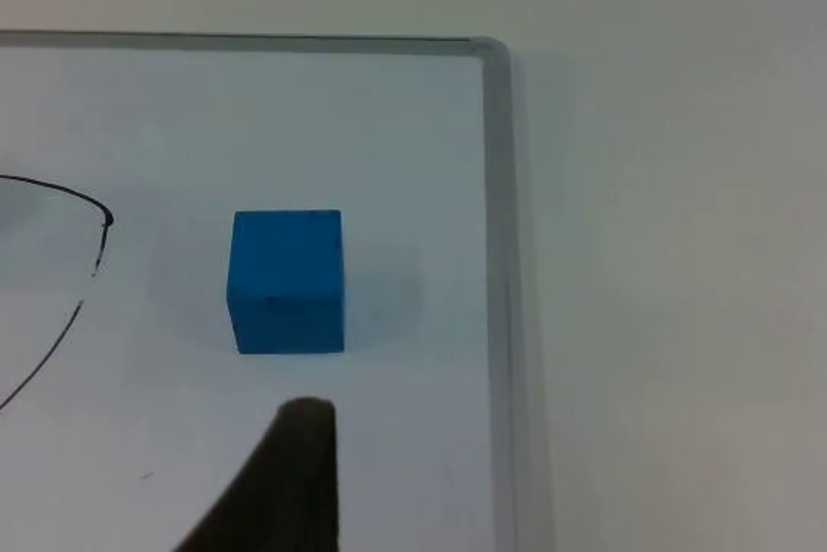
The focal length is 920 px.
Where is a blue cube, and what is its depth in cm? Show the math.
Position in the image: (286, 280)
Edges: (285, 212), (285, 353)
Apparent size = 353 − 212 = 141 px
Physical size ≈ 6.6 cm
Depth = focal length × physical size ÷ apparent size = 920 × 6.6 ÷ 141 = 43.1 cm
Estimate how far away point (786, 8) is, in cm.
57.0
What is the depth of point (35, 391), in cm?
42.8
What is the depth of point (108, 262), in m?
0.472
